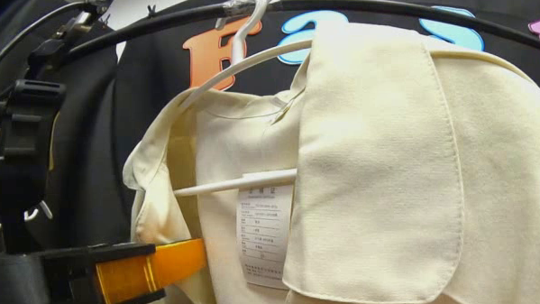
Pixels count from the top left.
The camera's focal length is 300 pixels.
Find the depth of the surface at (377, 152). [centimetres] 12.6
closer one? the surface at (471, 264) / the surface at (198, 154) surface at (471, 264)
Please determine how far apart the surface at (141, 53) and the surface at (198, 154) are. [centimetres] 102.2
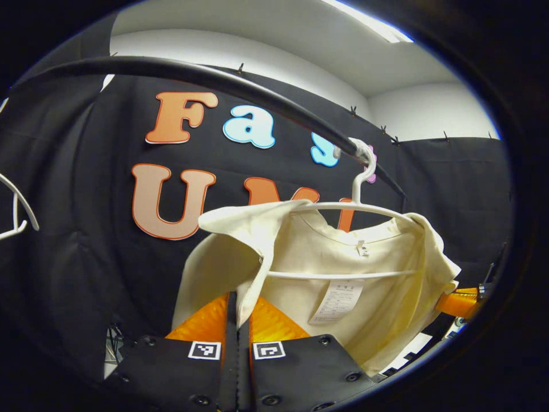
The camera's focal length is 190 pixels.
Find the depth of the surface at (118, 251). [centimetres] 51.4
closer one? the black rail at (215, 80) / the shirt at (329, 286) black rail
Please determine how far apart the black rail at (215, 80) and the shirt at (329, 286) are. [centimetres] 25.4
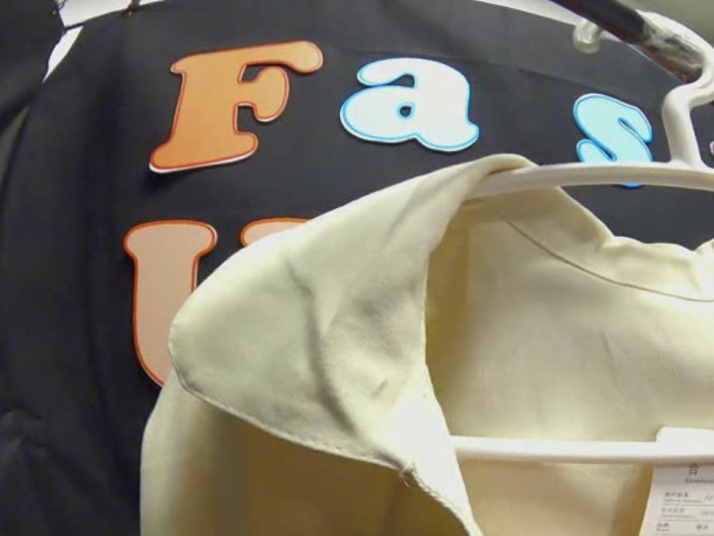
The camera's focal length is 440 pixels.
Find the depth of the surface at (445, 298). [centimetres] 13.7
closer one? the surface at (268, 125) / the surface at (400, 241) surface at (400, 241)
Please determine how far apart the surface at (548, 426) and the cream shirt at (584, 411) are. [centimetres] 1.3
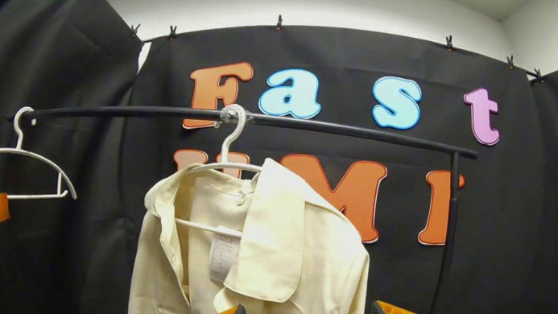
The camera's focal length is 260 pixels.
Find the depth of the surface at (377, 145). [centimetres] 95.6
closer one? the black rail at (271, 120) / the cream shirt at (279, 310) cream shirt
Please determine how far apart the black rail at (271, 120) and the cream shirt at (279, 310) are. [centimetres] 34.3
